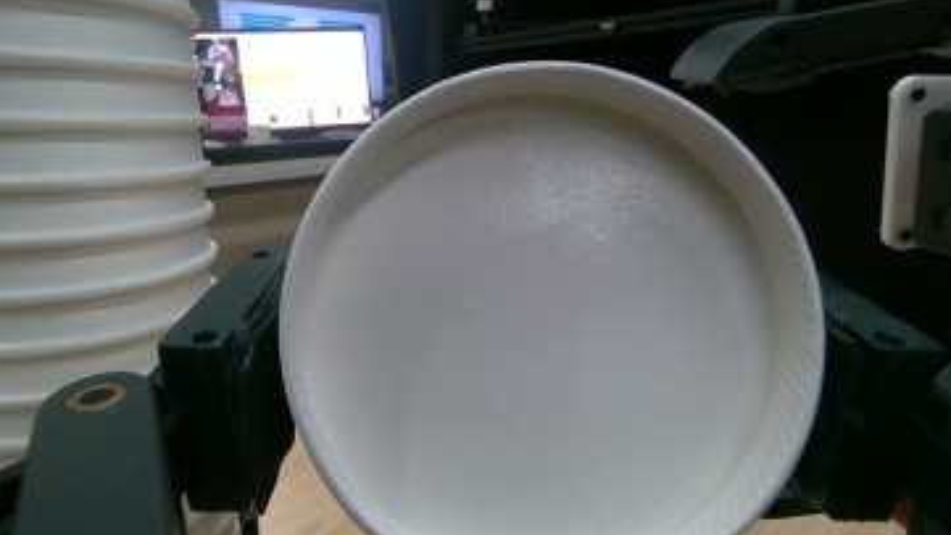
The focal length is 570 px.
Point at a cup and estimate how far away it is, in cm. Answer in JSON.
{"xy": [546, 317], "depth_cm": 8.3}
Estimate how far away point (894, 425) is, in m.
0.073
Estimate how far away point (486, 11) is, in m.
1.535
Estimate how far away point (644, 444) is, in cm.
8.0
